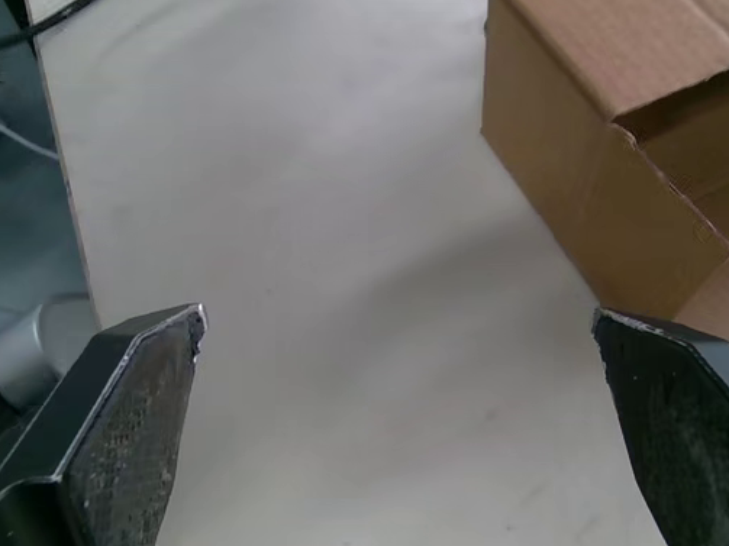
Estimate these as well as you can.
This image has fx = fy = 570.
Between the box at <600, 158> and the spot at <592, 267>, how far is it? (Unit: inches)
1.8 inches
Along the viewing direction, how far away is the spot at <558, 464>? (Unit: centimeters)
16.1 centimeters
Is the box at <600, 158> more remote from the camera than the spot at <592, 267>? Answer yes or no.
no
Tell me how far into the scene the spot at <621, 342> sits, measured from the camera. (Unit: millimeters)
96 millimeters
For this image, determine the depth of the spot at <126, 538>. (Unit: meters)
0.068 meters
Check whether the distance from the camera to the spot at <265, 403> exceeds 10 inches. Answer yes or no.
no
